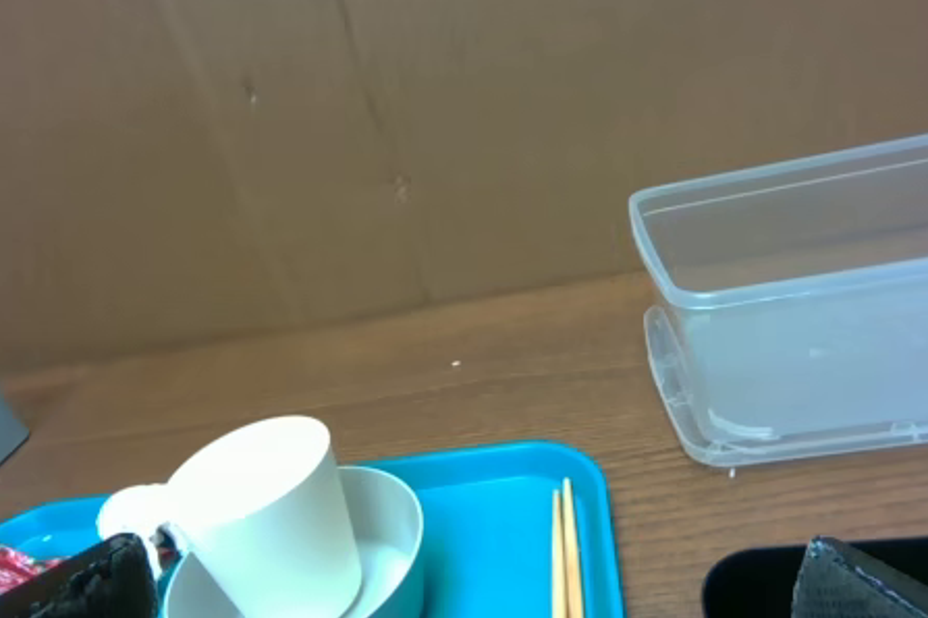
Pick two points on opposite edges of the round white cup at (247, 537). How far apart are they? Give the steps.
Real size ≈ 6.7 cm
Edge pixels: (191, 551), (347, 513)
Apparent size = √((347 - 191)² + (551 - 513)²) = 161 px
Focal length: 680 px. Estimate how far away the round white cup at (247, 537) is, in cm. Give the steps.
Distance from the camera = focal length · real size / apparent size = 680 · 6.7 / 161 = 28.3 cm
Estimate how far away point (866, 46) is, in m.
0.517
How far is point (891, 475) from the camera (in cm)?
33.6
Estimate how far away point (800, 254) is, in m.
0.479
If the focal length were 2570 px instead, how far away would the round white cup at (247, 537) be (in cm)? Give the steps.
Distance from the camera = focal length · real size / apparent size = 2570 · 6.7 / 161 = 107.0 cm
